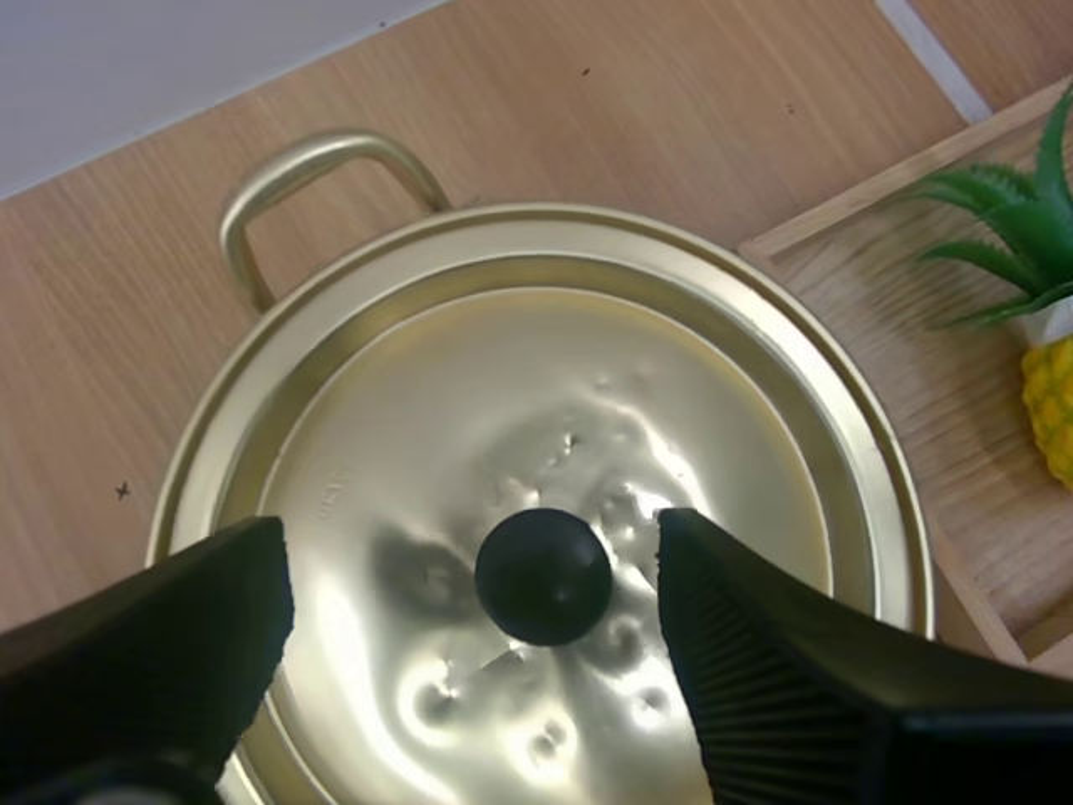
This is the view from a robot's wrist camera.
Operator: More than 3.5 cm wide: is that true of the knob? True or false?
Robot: False.
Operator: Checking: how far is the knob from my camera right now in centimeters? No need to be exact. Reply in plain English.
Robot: Seen from the camera, the knob lies at a depth of 12 cm.
